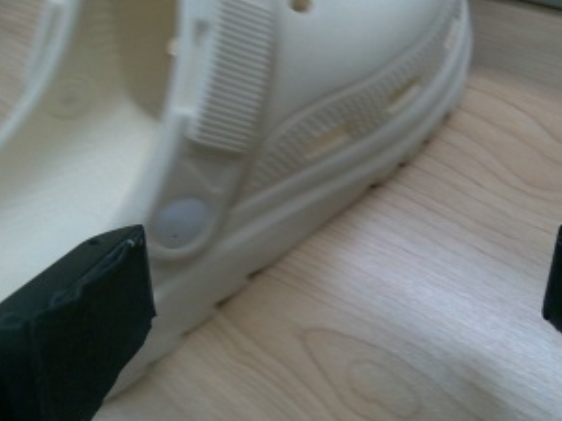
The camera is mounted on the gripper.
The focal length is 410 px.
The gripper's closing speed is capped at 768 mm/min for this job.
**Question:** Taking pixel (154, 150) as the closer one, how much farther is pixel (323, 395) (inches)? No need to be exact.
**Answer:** 1

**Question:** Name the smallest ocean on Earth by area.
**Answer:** The Arctic Ocean

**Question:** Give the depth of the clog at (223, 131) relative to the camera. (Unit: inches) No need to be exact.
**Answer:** 4

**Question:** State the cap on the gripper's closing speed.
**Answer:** The closing speed is capped at 768 mm/min.

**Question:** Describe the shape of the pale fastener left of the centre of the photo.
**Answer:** Round, like a disc

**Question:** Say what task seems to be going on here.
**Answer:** Reaching for a white clog

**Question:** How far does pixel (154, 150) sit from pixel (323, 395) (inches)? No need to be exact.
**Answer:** 4

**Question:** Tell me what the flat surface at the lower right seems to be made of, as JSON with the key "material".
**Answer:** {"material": "wood or wood-look laminate"}

